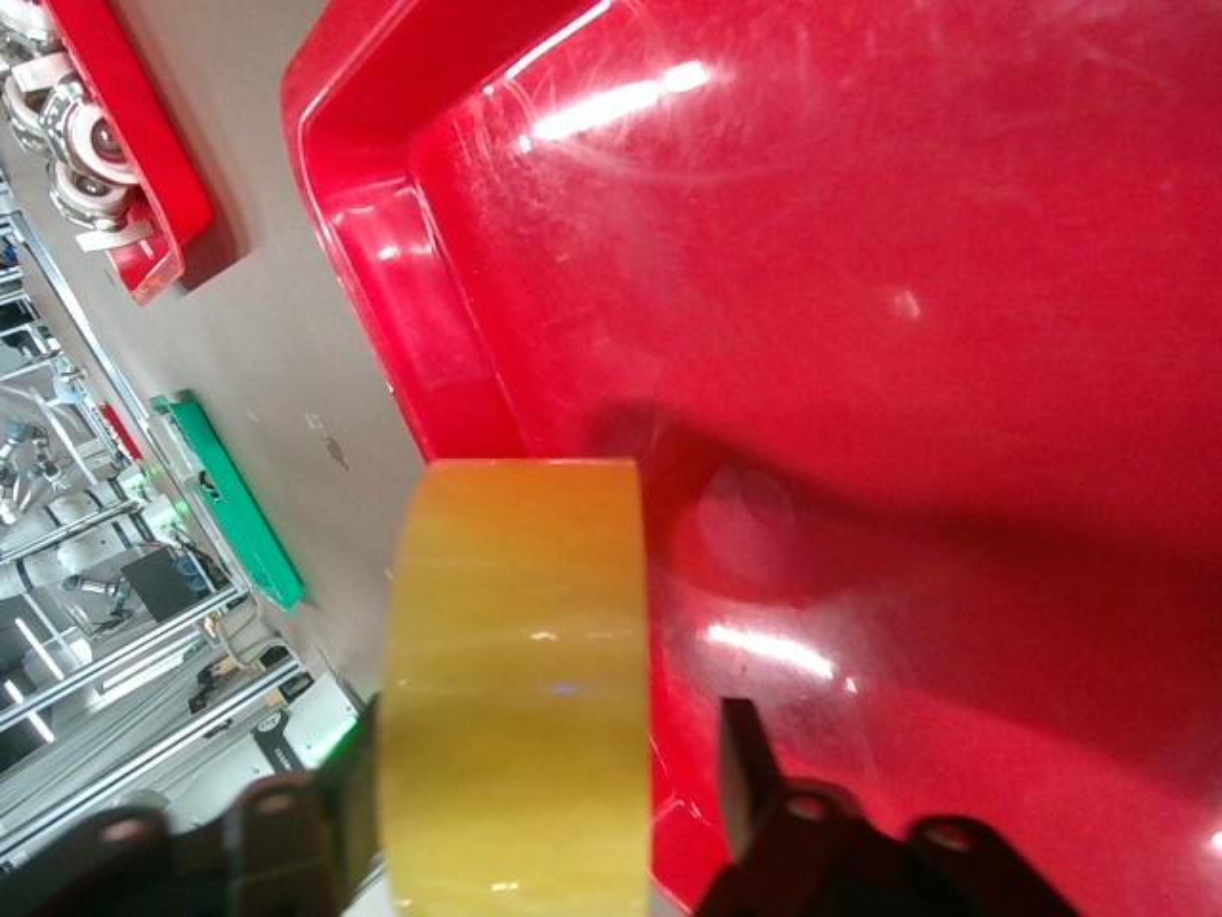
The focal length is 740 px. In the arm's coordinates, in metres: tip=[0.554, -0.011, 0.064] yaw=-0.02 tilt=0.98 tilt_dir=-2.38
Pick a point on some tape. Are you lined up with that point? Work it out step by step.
Tape: pixel (516, 688)
Where the gripper would land if lowered vertically: (755, 566)
Gap right in the image ≈ 0.005 m, after correcting for the viewing angle (in raw pixels, the point is left of the landing spot)
Gap up in the image ≈ 0.041 m, after correcting for the viewing angle (in raw pixels, the point is below the landing spot)
Image right, in the arm's axes = (cos(yaw), sin(yaw)) = (cos(-0.02), sin(-0.02)) = (1.000, -0.020)
Image up, in the arm's axes = (-sin(yaw), cos(yaw)) = (0.020, 1.000)
Move = gap right × image right + gap up × image up = 0.005 × (1.000, -0.020) + 0.041 × (0.020, 1.000) = (0.006, 0.041) m
Target = tip + move = (0.554, -0.011) + (0.006, 0.041) = (0.560, 0.030) m
Distance to move = √(0.006² + 0.041²) = 0.041 m
Lined up (within 0.02 m)? 0.041 ≥ 0.02, so no
